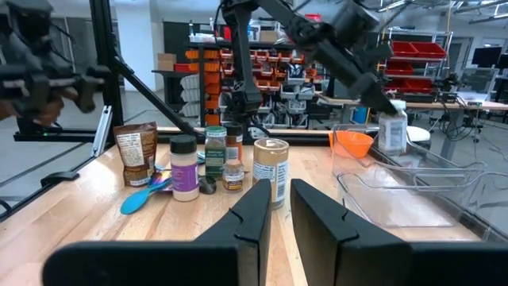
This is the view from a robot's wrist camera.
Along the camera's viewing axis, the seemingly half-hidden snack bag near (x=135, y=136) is 18.3 inches out.
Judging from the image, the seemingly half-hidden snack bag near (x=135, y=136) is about 4.4 inches long.
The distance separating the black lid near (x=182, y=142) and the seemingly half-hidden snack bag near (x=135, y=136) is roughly 4.4 inches.
